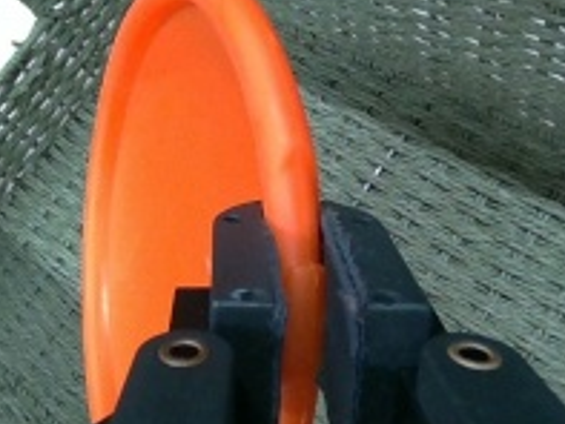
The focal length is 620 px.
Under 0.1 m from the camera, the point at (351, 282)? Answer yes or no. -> Yes.
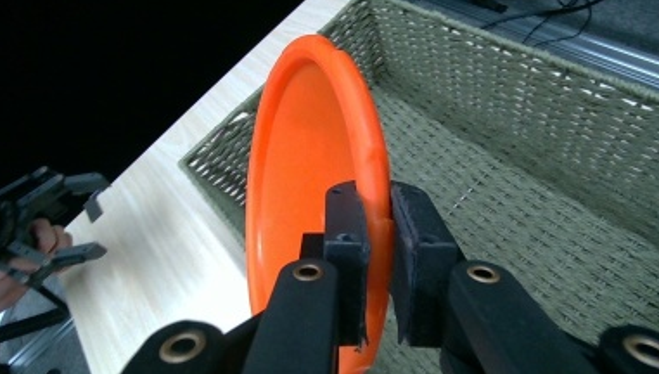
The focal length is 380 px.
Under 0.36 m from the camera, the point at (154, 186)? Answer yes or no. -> No.
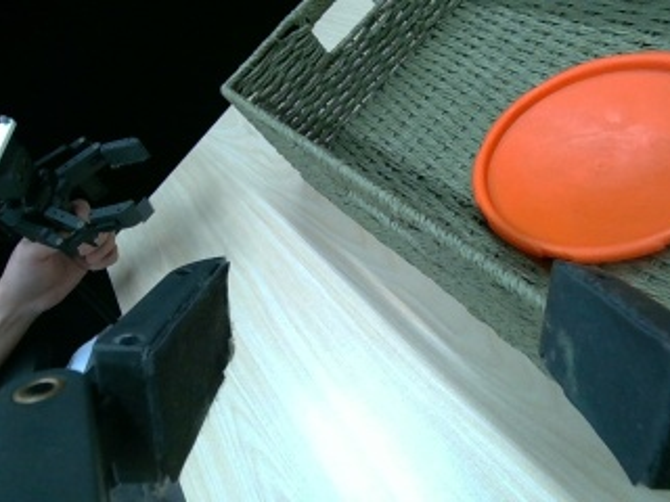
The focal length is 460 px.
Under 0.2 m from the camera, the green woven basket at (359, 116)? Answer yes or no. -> No.
